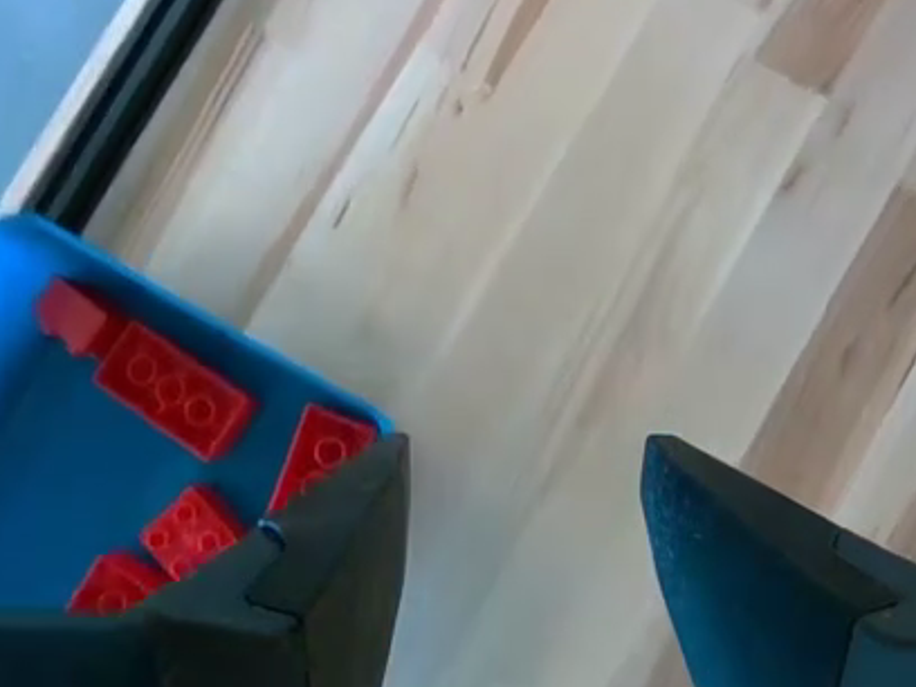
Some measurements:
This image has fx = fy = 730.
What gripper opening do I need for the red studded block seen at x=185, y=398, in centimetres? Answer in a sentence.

The width across the red studded block seen at x=185, y=398 works out to 3.3 centimetres.

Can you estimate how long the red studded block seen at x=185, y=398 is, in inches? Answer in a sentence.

The longest side of the red studded block seen at x=185, y=398 is approximately 2.7 inches.

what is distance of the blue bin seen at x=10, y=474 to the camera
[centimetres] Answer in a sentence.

Along the camera's viewing axis, the blue bin seen at x=10, y=474 is 33.9 centimetres out.

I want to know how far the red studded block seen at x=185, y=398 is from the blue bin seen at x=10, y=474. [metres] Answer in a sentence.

Going straight from the red studded block seen at x=185, y=398 to the blue bin seen at x=10, y=474 covers 0.103 metres.

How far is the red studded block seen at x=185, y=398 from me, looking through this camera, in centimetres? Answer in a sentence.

From the viewpoint of this photo, the red studded block seen at x=185, y=398 is 31.4 centimetres away.

